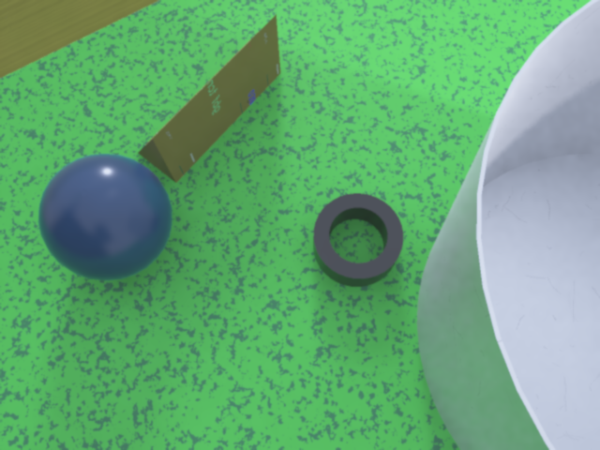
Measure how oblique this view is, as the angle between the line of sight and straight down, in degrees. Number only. 20
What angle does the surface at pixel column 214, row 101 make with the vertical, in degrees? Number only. 0
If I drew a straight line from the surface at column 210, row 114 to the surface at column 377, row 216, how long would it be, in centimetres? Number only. 11.1
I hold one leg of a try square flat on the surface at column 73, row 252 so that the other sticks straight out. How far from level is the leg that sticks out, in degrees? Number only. 38
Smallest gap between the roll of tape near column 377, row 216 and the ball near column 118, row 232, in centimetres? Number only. 7.6
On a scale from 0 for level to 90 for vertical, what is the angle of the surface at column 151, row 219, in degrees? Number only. 62
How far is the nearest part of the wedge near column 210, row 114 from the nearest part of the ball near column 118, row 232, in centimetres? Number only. 1.0
